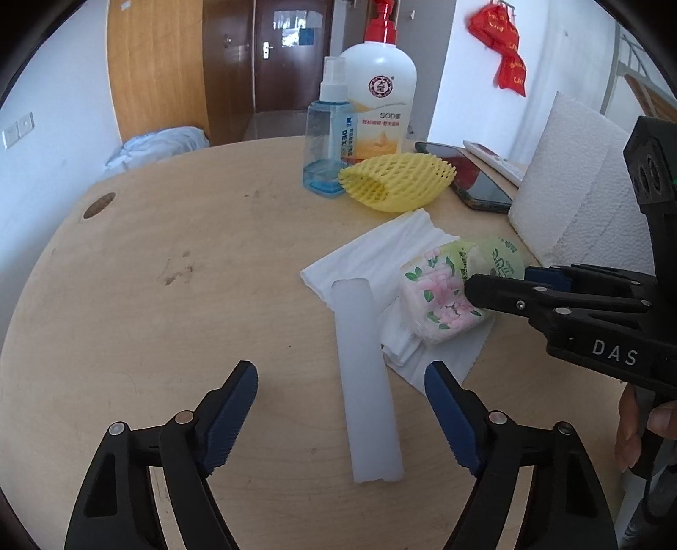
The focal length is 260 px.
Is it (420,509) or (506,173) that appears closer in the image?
(420,509)

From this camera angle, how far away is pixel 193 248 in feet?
0.575

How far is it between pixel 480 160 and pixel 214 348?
44.9 centimetres

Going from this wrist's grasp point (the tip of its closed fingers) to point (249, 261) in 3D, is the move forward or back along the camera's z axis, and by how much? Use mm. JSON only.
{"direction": "forward", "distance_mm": 40}

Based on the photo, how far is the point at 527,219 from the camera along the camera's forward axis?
201 mm

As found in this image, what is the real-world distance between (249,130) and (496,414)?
3.168m

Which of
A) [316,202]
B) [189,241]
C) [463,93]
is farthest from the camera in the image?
[463,93]

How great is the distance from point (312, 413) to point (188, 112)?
1.544 meters

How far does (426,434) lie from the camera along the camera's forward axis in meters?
0.110

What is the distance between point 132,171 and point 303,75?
363.0cm

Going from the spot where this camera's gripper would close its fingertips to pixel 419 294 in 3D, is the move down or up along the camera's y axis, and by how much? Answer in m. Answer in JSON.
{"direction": "up", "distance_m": 0.035}

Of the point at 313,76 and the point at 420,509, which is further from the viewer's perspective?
the point at 313,76

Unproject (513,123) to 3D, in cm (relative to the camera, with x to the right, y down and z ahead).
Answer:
(117.8, -116.6, 118.7)

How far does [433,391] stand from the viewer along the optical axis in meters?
0.097

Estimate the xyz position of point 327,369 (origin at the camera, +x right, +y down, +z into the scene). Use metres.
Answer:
(-0.006, 0.038, 0.129)

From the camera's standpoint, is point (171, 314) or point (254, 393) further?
point (171, 314)

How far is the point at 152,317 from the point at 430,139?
5.366 ft

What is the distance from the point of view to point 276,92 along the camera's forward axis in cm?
271.0

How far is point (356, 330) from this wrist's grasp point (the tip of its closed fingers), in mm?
20

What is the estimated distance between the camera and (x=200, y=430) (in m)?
0.064

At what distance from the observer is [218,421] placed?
0.070 m

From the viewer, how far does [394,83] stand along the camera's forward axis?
0.170m

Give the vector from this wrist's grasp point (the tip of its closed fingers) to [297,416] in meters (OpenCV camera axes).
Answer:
(-0.020, 0.023, -0.018)

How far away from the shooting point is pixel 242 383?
3.67 inches

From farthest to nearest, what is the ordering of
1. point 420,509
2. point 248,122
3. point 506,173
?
1. point 248,122
2. point 506,173
3. point 420,509

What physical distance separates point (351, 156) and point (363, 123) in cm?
3.6

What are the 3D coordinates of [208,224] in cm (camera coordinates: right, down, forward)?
(-11.1, -5.9, 19.3)
